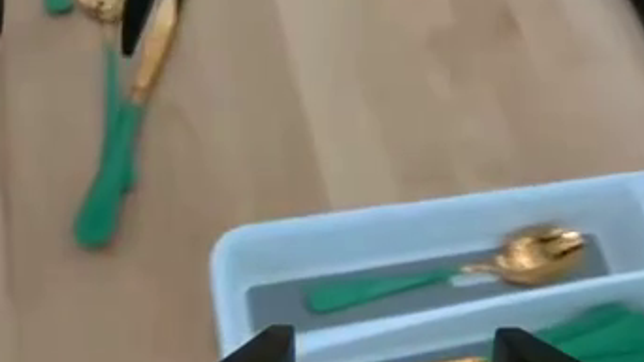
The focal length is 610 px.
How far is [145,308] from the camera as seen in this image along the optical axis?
1.127 ft

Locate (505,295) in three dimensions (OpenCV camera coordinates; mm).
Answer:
(103, 64, 335)

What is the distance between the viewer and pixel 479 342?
13.67 inches

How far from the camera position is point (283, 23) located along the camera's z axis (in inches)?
18.31

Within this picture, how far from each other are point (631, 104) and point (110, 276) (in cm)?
39.3

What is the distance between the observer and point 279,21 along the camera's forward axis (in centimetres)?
46.6

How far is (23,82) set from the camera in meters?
0.413

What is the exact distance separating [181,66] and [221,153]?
7.5 centimetres

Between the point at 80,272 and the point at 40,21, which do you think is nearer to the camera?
the point at 80,272

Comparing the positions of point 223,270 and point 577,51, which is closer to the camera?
point 223,270

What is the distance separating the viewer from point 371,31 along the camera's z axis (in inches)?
18.61

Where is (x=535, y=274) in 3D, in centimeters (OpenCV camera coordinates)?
(13.0, 5.7, 36.3)

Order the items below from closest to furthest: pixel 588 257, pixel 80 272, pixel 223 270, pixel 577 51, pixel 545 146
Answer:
pixel 223 270, pixel 80 272, pixel 588 257, pixel 545 146, pixel 577 51

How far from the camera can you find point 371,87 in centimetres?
44.4

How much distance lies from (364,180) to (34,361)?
0.726 ft

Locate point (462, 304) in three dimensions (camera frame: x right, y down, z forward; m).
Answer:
(0.078, 0.068, 0.331)

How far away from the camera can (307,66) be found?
1.467 ft

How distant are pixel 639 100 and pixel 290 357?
461 mm

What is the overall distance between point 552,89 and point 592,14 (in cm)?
9.7

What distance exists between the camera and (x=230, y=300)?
31.2 cm

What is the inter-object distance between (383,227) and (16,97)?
0.253 m

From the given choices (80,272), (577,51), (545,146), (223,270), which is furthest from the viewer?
(577,51)

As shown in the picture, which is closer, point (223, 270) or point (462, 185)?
point (223, 270)
